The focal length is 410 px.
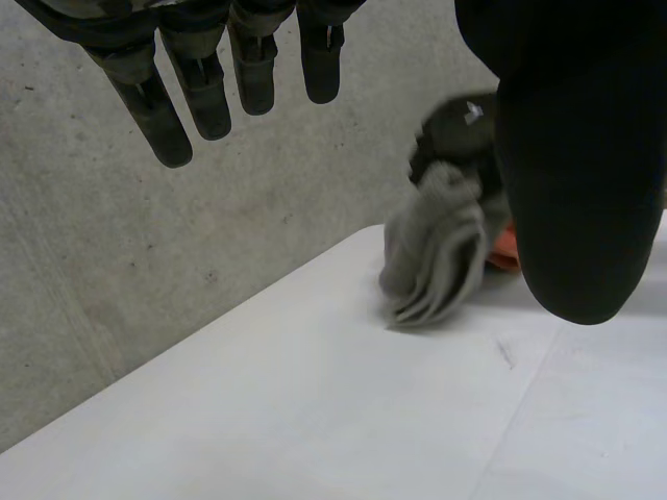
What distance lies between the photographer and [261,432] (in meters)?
0.411

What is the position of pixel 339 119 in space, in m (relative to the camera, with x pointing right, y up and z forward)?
(0.011, 0.317, 0.965)

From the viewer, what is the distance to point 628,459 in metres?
0.279

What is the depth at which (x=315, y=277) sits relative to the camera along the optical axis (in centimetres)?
78.8

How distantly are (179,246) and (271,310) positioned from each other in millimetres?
191

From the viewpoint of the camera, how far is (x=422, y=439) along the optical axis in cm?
34.6

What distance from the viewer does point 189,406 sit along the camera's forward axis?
1.616ft

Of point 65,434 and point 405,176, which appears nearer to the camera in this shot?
point 65,434

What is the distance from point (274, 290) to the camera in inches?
31.35

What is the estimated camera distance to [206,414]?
0.467 metres

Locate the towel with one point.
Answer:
[436,245]

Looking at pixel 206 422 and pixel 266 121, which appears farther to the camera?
pixel 266 121

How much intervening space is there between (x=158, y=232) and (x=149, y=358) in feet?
0.677

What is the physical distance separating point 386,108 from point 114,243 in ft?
2.505

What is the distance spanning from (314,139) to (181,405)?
0.621 metres

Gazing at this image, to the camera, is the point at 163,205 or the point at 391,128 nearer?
the point at 163,205

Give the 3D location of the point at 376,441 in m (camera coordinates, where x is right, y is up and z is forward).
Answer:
(0.037, -0.165, 0.359)

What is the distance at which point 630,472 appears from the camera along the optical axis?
27.1 centimetres
